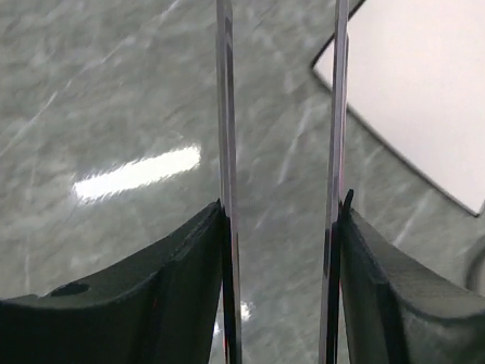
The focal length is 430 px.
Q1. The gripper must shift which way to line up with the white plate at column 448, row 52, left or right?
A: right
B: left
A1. A

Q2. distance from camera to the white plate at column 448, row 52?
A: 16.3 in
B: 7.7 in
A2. A

